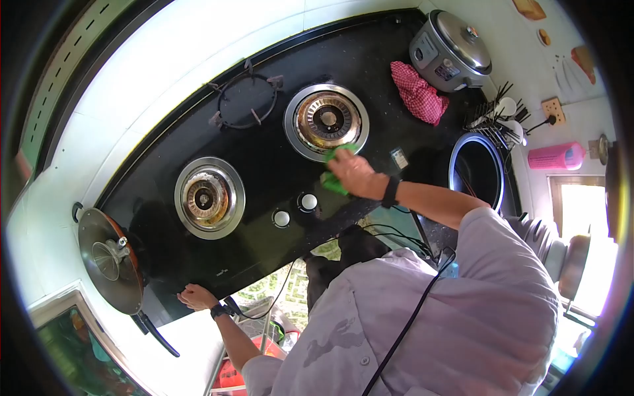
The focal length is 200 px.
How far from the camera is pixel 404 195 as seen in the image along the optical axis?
0.380 meters

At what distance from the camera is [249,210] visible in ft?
4.755

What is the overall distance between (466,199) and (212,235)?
2.000ft

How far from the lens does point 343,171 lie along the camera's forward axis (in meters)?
0.444

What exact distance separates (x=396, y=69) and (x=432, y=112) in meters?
0.181

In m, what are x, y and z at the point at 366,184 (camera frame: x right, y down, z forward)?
(0.116, -0.018, 0.430)

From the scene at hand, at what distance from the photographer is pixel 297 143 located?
1.721ft

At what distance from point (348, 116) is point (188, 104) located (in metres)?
0.475

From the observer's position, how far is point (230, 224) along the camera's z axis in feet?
1.696

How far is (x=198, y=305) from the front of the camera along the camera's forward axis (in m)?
0.477

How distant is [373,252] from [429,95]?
0.509 m

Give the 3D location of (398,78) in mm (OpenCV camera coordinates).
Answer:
(266, -357, 514)

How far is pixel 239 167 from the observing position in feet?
4.116

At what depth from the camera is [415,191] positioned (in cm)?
35.7

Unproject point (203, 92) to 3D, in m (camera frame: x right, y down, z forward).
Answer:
(-0.330, -0.303, 0.492)

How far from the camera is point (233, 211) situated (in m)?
0.516
